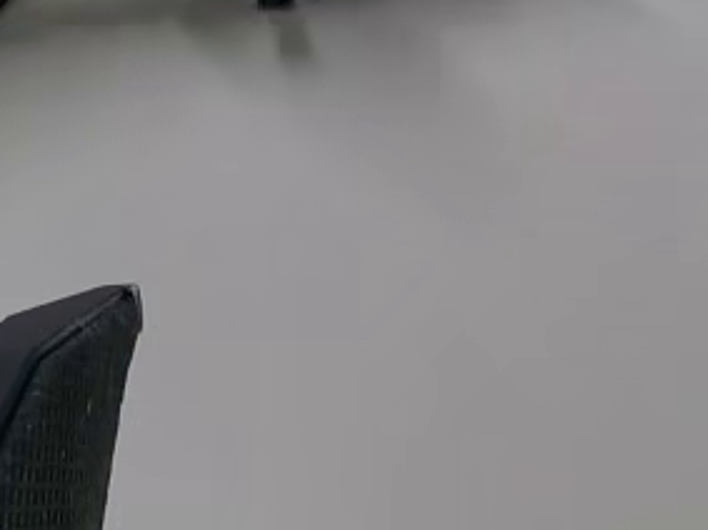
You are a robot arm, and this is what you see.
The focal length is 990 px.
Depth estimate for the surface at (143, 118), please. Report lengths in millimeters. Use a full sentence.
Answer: The surface at (143, 118) has a depth from the camera of 303 millimeters.
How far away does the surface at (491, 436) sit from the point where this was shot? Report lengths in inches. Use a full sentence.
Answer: The surface at (491, 436) lies at roughly 8.9 inches from the camera.
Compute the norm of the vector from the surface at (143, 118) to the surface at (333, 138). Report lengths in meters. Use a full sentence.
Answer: A straight line from the surface at (143, 118) to the surface at (333, 138) would be 0.060 meters long.
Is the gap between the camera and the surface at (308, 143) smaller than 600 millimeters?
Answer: yep
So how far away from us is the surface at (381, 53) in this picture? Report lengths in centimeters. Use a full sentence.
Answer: Looking through the camera, the surface at (381, 53) is about 32.6 centimeters away.
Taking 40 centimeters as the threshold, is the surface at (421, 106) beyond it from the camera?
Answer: nope
